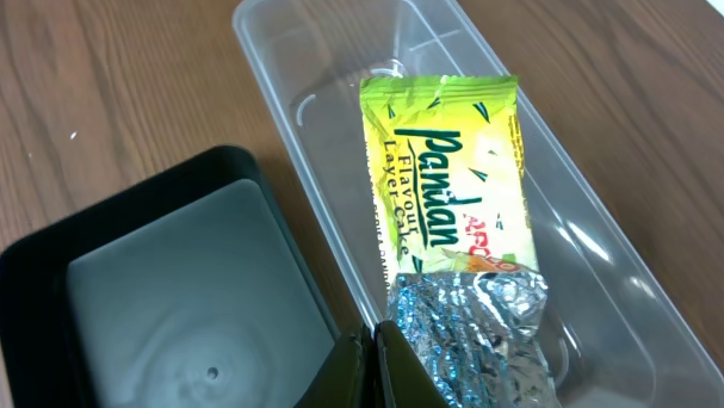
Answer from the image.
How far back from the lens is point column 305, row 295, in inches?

I'd estimate 10.9in.

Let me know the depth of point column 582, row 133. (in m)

0.319m.

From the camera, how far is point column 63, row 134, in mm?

Estimated at 330mm.

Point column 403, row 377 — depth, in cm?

That's 6.4cm.

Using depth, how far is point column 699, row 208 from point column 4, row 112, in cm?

It's about 58.3cm.

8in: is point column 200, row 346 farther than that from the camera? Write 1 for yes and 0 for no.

1

